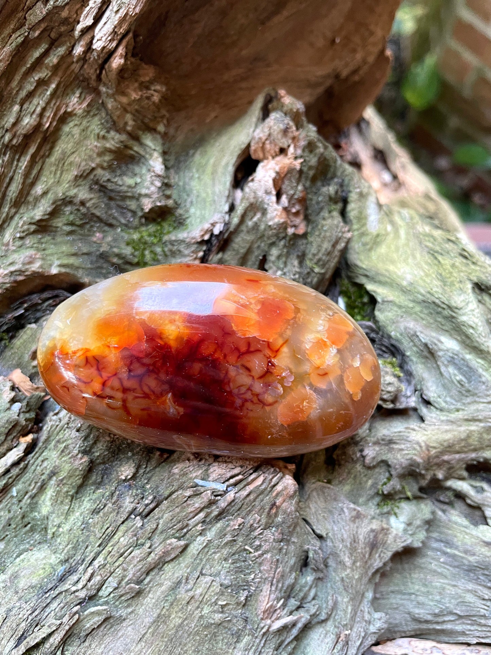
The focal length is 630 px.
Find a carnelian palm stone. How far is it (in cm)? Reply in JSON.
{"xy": [211, 361], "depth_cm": 13.1}
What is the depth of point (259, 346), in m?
0.131
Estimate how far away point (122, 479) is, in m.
0.139
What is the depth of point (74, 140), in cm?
15.0
